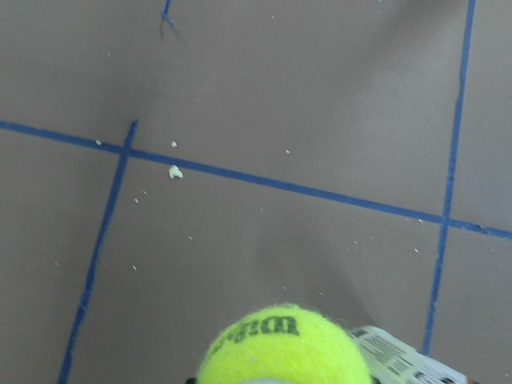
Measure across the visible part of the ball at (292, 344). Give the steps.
Real size ≈ 5.9 cm
Edges: (211, 344), (355, 344)
Size in the image = 355 − 211 = 144 px
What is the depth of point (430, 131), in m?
0.480
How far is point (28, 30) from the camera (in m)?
0.434
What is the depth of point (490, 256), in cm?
47.2
